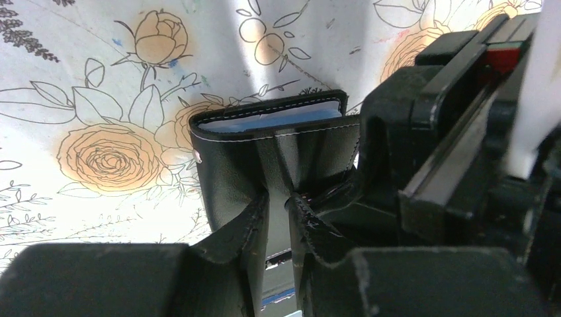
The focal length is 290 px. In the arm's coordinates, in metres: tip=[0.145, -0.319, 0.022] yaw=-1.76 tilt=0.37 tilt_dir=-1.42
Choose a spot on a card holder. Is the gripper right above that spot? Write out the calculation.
Card holder: at (275, 145)
Where the gripper would land: (277, 197)
Gap right in the picture ≈ -0.001 m
Gap up in the picture ≈ 0.036 m
Picture right, in the arm's axes = (cos(yaw), sin(yaw)) = (cos(-1.76), sin(-1.76)) = (-0.188, -0.982)
Picture up, in the arm's axes = (-sin(yaw), cos(yaw)) = (0.982, -0.188)
Move = gap right × picture right + gap up × picture up = -0.001 × (-0.188, -0.982) + 0.036 × (0.982, -0.188) = (0.036, -0.006) m
Goal = tip + move = (0.145, -0.319) + (0.036, -0.006) = (0.181, -0.325) m
Distance to move = √(0.036² + (-0.006)²) = 0.036 m
Lined up (within 0.02 m)? 0.036 ≥ 0.02, so no
